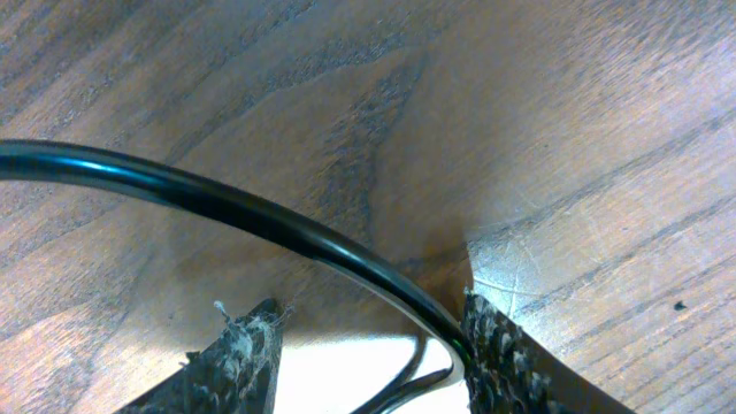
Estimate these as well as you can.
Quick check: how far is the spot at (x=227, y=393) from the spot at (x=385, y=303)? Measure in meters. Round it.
I get 0.04 m.
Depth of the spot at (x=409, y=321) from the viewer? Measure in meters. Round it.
Looks like 0.10 m.
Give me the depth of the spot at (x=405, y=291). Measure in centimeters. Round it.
The spot at (x=405, y=291) sits about 9 cm away.
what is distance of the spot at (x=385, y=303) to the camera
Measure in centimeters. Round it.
Depth: 10 cm.
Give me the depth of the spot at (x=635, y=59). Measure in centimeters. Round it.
Approximately 8 cm.
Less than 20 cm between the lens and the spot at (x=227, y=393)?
yes
